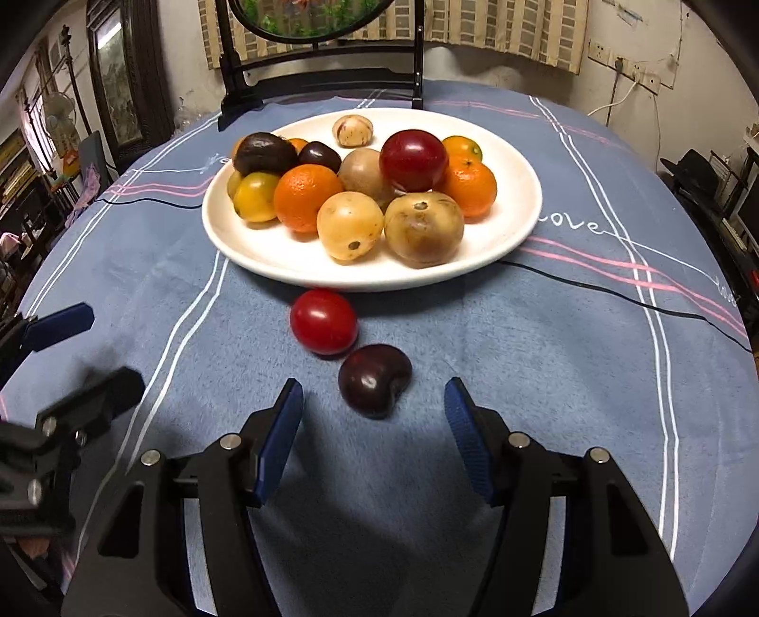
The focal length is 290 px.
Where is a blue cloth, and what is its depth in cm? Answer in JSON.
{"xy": [375, 521], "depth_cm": 9.5}
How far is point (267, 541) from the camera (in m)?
0.09
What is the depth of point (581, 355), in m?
0.13
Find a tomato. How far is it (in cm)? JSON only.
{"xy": [322, 320], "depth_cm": 12.5}
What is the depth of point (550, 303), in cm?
15.0
